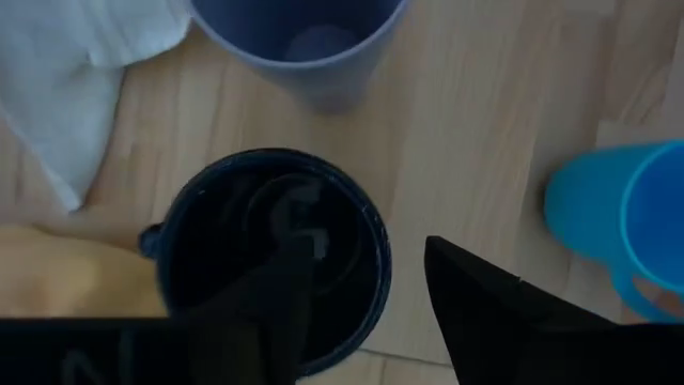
Quick check: if the gripper pushes 300 millimetres straight ahead, do the fingertips stop short of the cup at pixel (310, 42)? (yes/no)
no

To be horizontally centred in the wrist-camera photo, does the bright blue mug at pixel (613, 203) need to move right or left?
left

Compared with the cup at pixel (310, 42), is the bright blue mug at pixel (613, 203) on the right or the left in the picture?
right

The cup at pixel (310, 42) remains still. In the picture, must the bright blue mug at pixel (613, 203) travel down or up to get to it?
up

